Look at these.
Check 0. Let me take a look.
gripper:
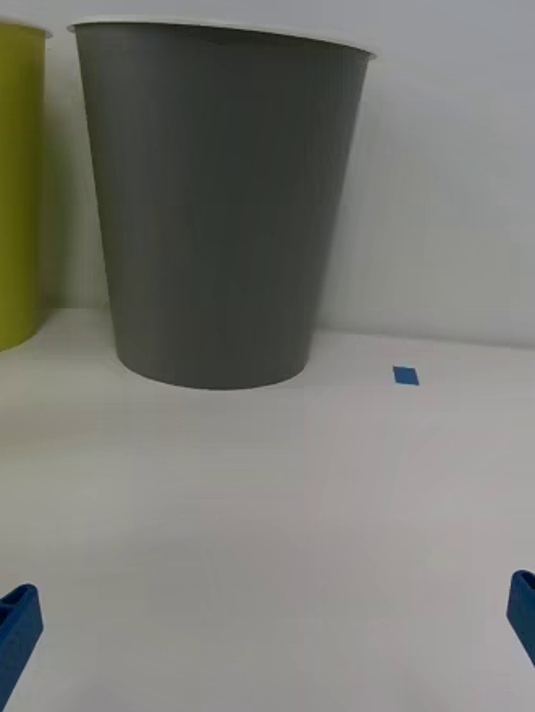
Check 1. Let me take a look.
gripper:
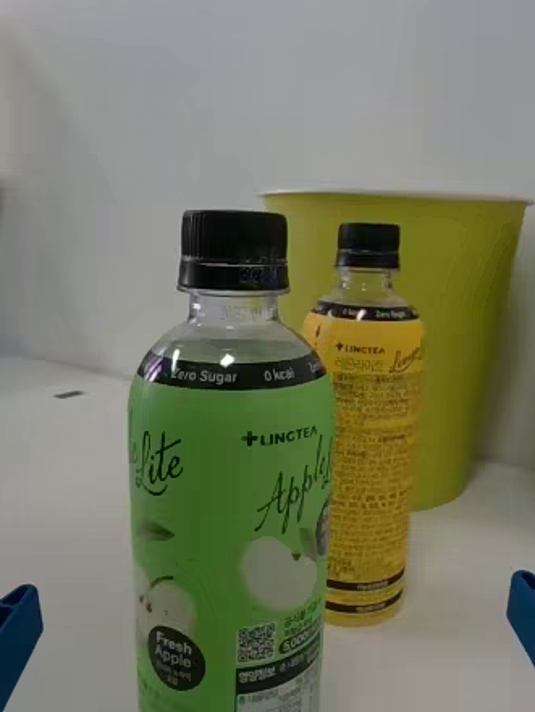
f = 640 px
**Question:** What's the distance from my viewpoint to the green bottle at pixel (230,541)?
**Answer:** 17.2 cm

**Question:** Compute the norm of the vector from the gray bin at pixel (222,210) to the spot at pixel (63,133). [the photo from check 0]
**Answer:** 24.7 cm

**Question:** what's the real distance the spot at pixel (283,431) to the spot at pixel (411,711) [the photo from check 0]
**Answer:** 21.9 cm

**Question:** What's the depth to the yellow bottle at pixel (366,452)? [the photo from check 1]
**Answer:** 30.6 cm

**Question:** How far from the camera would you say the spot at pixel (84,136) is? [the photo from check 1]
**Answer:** 84.3 cm

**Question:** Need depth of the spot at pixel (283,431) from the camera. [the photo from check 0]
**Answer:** 41.6 cm

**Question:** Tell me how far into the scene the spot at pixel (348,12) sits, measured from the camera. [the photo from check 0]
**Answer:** 53.9 cm

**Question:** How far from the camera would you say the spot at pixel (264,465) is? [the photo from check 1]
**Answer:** 17.0 cm

